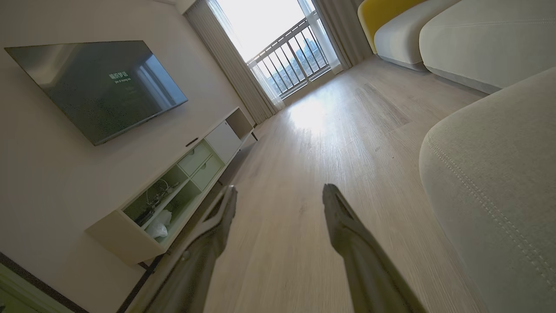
- How distant is the low white cabinet at pixel (x=174, y=187) from the dark television at pixel (x=95, y=87)? Reply in plain English.
- Close to 0.93 meters.
- What's the camera-distance offset of the spot at (x=214, y=138) beyond the spot at (x=51, y=258)? Reply in plain English.
- That's about 0.95 meters.
- What's the distance to the spot at (x=57, y=105) from the camera position? Reply in plain English.
- The camera is 1.27 meters from the spot at (x=57, y=105).
- Distance of the dark television at pixel (x=95, y=87) from the lens? Reply in plain English.
- About 1.53 meters.
- For the low white cabinet at pixel (x=174, y=187) and the spot at (x=425, y=31), whose distance to the camera is larger? Reply in plain English.
- Probably the low white cabinet at pixel (x=174, y=187).
